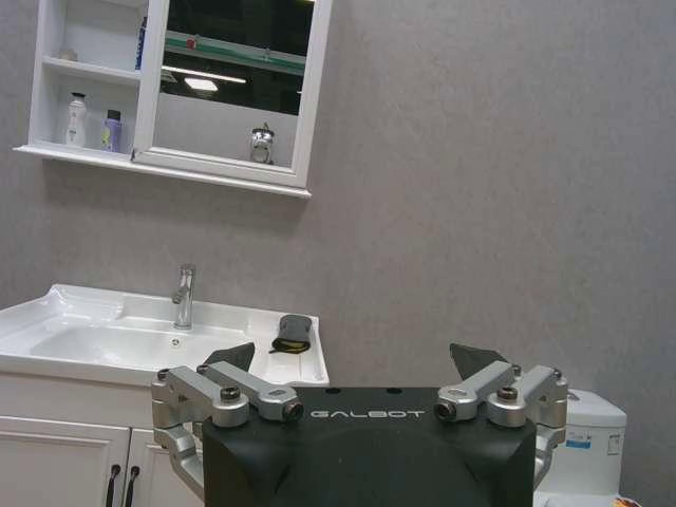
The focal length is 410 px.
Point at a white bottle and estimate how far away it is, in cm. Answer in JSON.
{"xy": [76, 137], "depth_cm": 109.9}
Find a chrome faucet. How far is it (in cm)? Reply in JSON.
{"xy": [182, 298], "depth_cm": 112.4}
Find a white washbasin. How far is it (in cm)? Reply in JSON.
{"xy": [86, 333], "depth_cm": 107.0}
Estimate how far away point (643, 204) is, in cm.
126.2
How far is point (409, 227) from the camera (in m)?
1.23
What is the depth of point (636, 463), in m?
1.37
